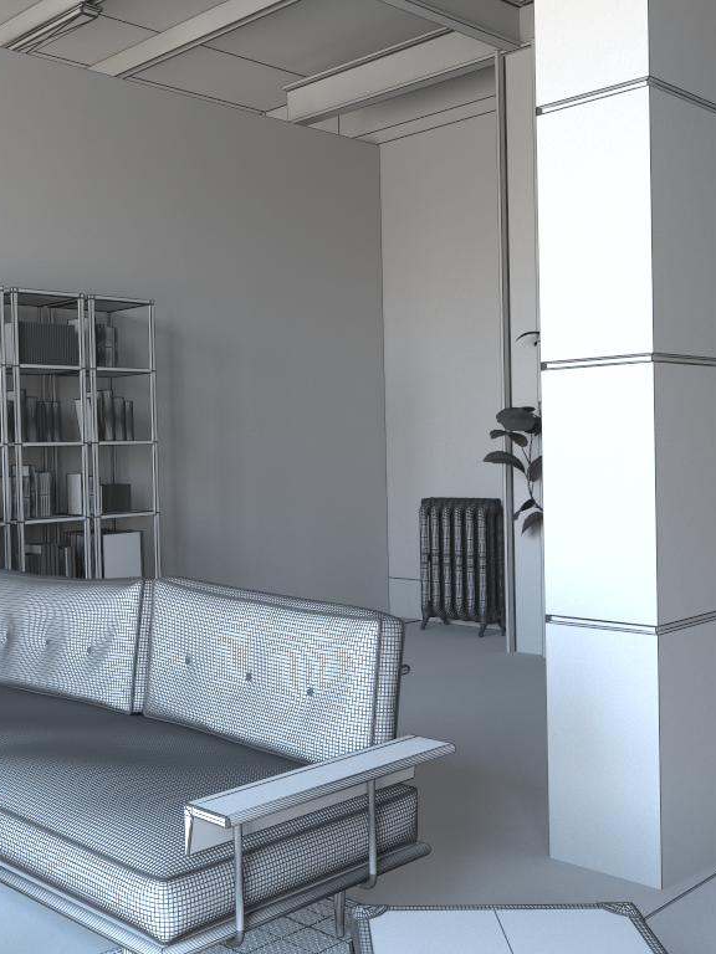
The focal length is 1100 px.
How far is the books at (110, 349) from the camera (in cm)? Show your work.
Opposite edges: (110, 326), (110, 367)
Actual size ≈ 24.3 cm
Size in pixels = 367 - 326 = 41 px
Depth = focal length * actual size / size in pixels = 1100 * 24.3 / 41 = 652.0 cm
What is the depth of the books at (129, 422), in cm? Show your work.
Opposite edges: (128, 400), (130, 440)
Actual size ≈ 24.2 cm
Size in pixels = sqrt((130 - 128)^2 + (440 - 400)^2) = 40 px
Depth = focal length * actual size / size in pixels = 1100 * 24.2 / 40 = 665.5 cm
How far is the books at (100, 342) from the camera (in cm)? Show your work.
Opposite edges: (100, 323), (101, 366)
Actual size ≈ 25.7 cm
Size in pixels = sqrt((101 - 100)^2 + (366 - 323)^2) = 43 px
Depth = focal length * actual size / size in pixels = 1100 * 25.7 / 43 = 657.4 cm
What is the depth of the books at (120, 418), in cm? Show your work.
Opposite edges: (118, 396), (120, 440)
Actual size ≈ 26.5 cm
Size in pixels = sqrt((120 - 118)^2 + (440 - 396)^2) = 44 px
Depth = focal length * actual size / size in pixels = 1100 * 26.5 / 44 = 662.5 cm
